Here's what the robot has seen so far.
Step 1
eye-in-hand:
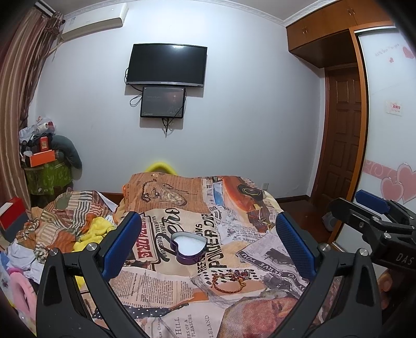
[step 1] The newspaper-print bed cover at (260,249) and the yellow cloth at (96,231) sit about 0.57 m from each other.
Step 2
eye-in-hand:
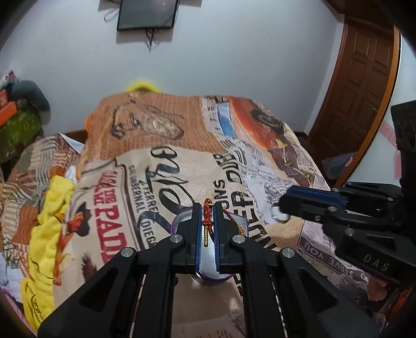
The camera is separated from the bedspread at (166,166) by 0.30 m.
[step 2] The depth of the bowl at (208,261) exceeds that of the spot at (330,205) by 0.07 m.
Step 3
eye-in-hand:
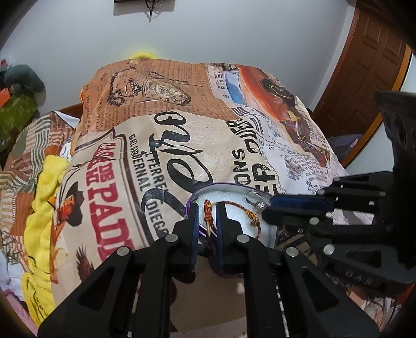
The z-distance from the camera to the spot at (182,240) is 0.08 m.
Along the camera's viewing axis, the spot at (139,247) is 0.13 m out.
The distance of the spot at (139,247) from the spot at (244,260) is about 0.11 m.
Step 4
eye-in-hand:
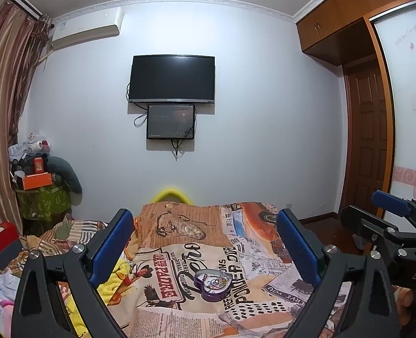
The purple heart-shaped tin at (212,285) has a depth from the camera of 0.40 m.
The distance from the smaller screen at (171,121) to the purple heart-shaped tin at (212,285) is 1.27 m.
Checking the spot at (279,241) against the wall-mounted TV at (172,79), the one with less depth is the spot at (279,241).
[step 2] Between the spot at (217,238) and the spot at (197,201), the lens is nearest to the spot at (217,238).
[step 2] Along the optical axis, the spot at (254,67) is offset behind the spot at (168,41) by 0.33 m.
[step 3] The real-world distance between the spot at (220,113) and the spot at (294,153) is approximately 0.19 m.
